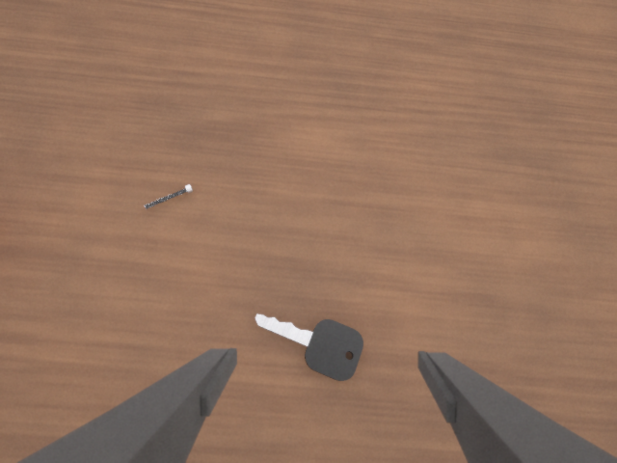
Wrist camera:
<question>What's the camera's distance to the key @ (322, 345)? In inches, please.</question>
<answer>7.5 in</answer>
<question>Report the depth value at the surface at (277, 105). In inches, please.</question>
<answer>9.7 in</answer>
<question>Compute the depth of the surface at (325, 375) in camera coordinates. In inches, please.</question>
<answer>7.4 in</answer>
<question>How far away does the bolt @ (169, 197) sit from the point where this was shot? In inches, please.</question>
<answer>8.4 in</answer>
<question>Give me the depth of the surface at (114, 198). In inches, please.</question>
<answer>8.4 in</answer>
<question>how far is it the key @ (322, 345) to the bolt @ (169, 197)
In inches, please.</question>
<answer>4.5 in</answer>
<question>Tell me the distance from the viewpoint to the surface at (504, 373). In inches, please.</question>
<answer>7.8 in</answer>
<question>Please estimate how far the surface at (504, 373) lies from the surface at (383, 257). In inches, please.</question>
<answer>3.3 in</answer>
